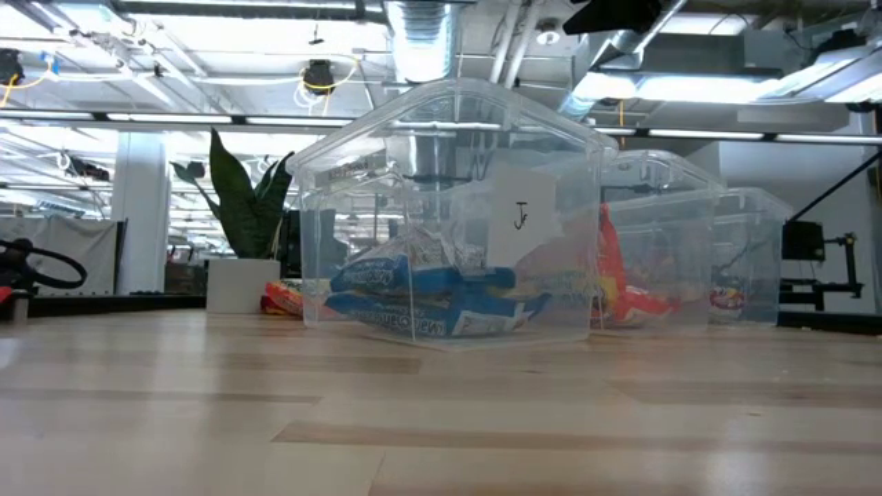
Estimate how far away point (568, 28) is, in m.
0.442
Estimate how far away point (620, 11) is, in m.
0.437
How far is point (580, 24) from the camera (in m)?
0.439
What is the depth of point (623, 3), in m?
0.436
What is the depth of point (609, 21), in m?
0.437
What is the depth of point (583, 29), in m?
0.444
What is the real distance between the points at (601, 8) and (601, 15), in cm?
0.7
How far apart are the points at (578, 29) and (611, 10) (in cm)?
3.5
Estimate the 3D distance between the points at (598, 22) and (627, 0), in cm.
3.4
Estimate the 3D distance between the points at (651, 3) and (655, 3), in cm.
0.9
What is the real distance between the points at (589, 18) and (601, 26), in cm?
1.5
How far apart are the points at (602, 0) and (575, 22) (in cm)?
3.3
